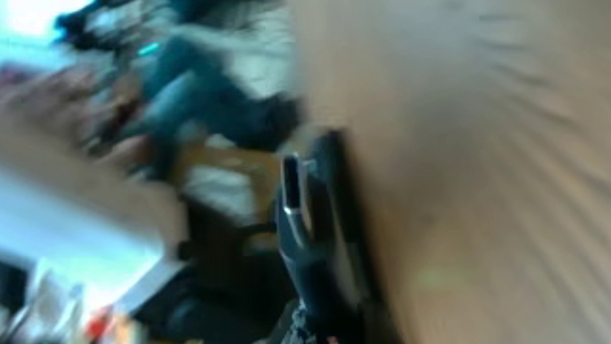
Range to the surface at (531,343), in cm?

around 31.3 centimetres

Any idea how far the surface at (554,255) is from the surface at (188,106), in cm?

around 180.3 centimetres

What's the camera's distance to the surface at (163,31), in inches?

around 97.0 inches

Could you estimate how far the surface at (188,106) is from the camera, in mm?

around 2018 millimetres

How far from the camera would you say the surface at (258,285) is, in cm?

around 40.5 centimetres

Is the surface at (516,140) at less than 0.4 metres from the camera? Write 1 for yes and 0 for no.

1

